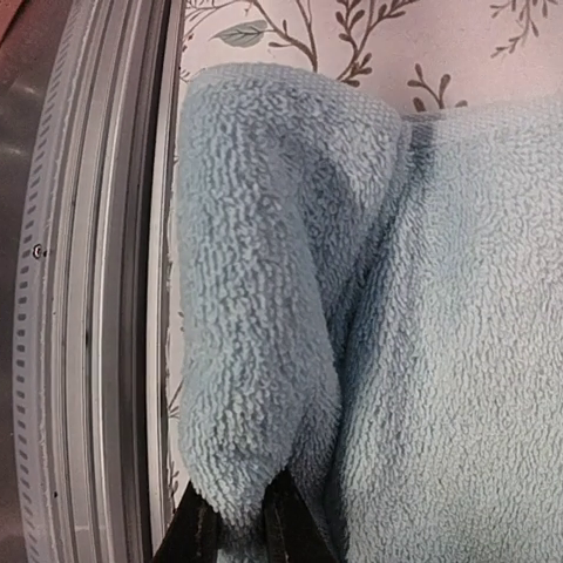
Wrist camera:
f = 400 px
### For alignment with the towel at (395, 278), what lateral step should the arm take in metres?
right 0.036

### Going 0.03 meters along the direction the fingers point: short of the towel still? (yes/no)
no

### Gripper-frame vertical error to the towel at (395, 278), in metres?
up 0.049

